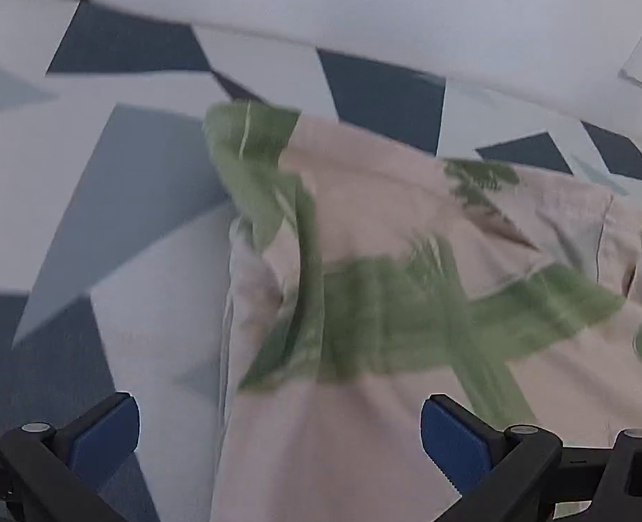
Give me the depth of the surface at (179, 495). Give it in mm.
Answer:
166 millimeters
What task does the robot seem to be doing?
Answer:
It seems to be handling or folding a piece of clothing.
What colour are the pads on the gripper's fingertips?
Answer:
The pads are dark blue.
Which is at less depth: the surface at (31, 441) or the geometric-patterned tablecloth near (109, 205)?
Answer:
the surface at (31, 441)
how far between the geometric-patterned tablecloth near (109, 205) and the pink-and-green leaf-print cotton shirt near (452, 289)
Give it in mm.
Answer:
166 millimeters
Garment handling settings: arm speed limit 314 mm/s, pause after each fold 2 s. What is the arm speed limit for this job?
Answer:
The arm speed limit is 314 mm/s.
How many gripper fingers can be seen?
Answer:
Two gripper fingers can be seen.
